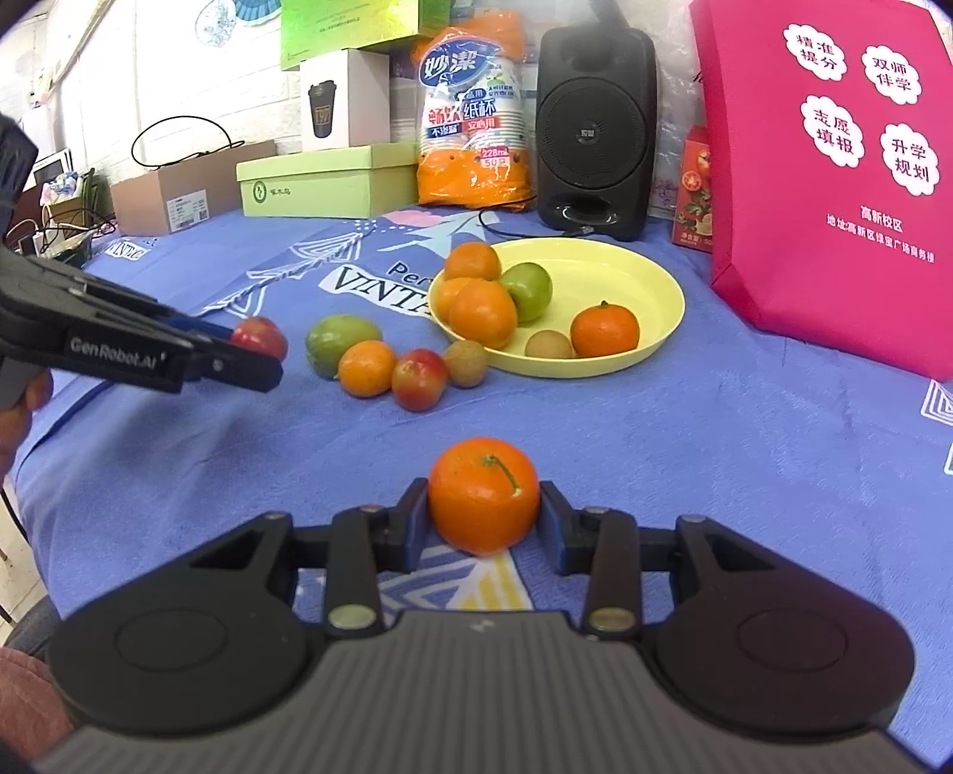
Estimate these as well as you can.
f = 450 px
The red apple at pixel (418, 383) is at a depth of 222 millimeters.
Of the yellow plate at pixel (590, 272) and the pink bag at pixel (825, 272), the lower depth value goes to the pink bag.
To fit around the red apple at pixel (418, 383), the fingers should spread 28 millimeters.
